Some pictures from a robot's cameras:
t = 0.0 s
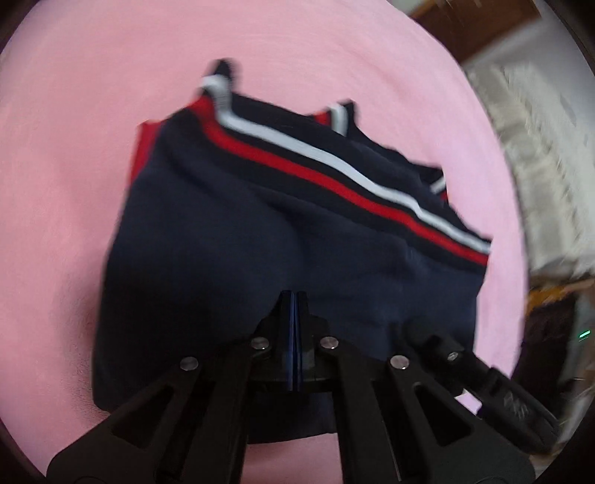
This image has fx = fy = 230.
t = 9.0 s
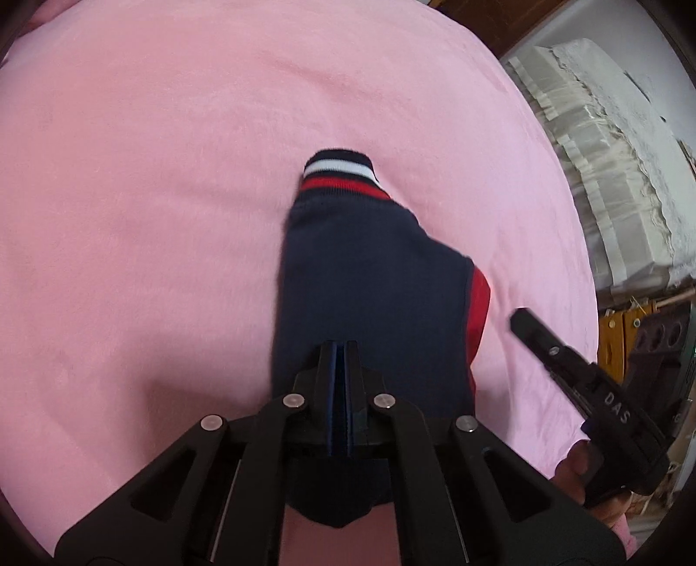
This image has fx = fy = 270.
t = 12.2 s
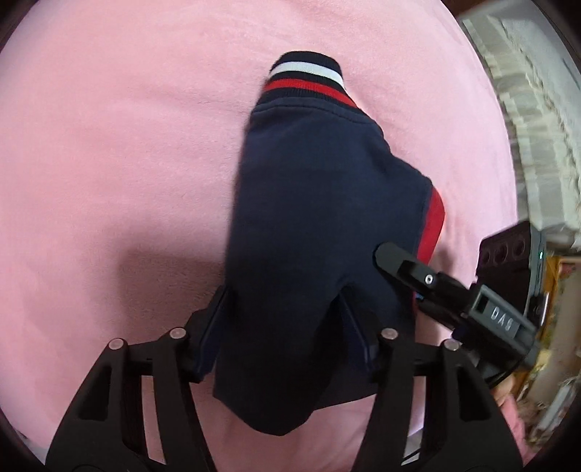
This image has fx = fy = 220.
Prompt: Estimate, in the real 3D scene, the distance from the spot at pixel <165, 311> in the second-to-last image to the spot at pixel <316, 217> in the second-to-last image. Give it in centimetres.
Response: 9.6 cm

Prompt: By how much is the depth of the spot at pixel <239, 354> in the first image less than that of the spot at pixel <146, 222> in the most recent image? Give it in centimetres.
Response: 5.2 cm

